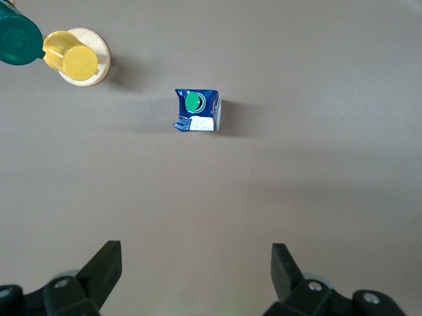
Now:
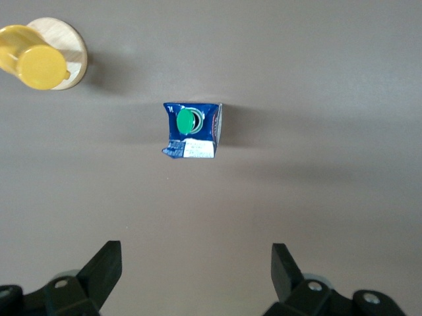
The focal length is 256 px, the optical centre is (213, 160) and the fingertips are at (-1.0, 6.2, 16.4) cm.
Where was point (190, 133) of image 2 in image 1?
[195, 112]
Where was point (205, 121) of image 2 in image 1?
[207, 103]
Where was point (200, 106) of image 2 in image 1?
[203, 92]
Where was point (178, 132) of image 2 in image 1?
[186, 111]
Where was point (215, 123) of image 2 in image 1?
[215, 108]
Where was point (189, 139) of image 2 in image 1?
[194, 116]
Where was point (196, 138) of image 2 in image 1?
[200, 116]
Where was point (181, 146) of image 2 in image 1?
[188, 122]
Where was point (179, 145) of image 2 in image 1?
[186, 121]
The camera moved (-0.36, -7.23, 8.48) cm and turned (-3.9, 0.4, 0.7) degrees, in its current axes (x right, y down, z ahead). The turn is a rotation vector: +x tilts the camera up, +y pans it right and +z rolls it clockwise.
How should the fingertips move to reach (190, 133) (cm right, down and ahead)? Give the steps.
In image 1: (195, 112)
Lens distortion: small
Without the rotation = (195, 112) rotated by (3.9, -0.4, -0.7) degrees = (192, 94)
Disparity in y = 94 - 133 = -39 px
Pixels from centre = 94 - 160 = -66 px
Depth = (focal length * move down - pixels from centre * move ahead) / disparity = (256 * (-7.23) - (-66) * 8.48) / (-39) = (-1850.88 - (-559.68)) / (-39) = -1291.2 / (-39) = 33.1 cm
Right of the camera = (x - centre x) * depth / focal length = (190 - 213) * 33.1 / 256 = -3.0 cm
Down from the camera = (y - centre y) * depth / focal length = (133 - 160) * 33.1 / 256 = -3.5 cm
Offset = (right, down, depth) - fingertips = (-3.0, -3.5, 33.1) - (-1.0, 6.2, 16.4) = (-2.0, -9.7, 16.7) cm
If I closed now, would that point be between the fingertips? no
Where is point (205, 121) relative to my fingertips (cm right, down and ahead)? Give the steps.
In image 1: (207, 103)
Lens distortion: small
Without the rotation = (207, 103) rotated by (3.9, -0.4, -0.7) degrees = (204, 84)
Disparity in y = 84 - 121 = -37 px
Pixels from centre = 84 - 160 = -76 px
Depth = (focal length * move down - pixels from centre * move ahead) / disparity = (256 * (-7.23) - (-76) * 8.48) / (-37) = (-1850.88 - (-644.48)) / (-37) = -1206.4 / (-37) = 32.6 cm
Right of the camera = (x - centre x) * depth / focal length = (205 - 213) * 32.6 / 256 = -1.0 cm
Down from the camera = (y - centre y) * depth / focal length = (121 - 160) * 32.6 / 256 = -5.0 cm
Offset = (right, down, depth) - fingertips = (-1.0, -5.0, 32.6) - (-1.0, 6.2, 16.4) = (0.0, -11.2, 16.2) cm
If I closed now, would that point be between the fingertips? no
